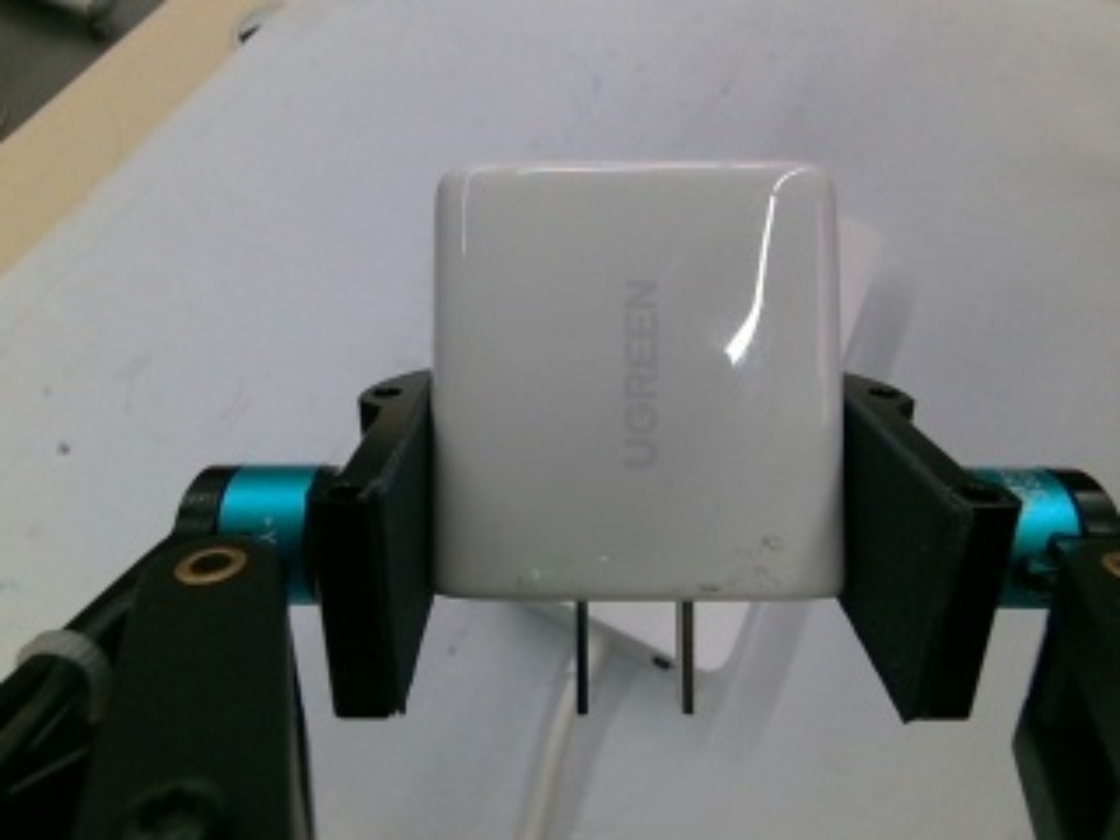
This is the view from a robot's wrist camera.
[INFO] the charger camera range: 9.6 centimetres.
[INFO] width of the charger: 5.2 centimetres.
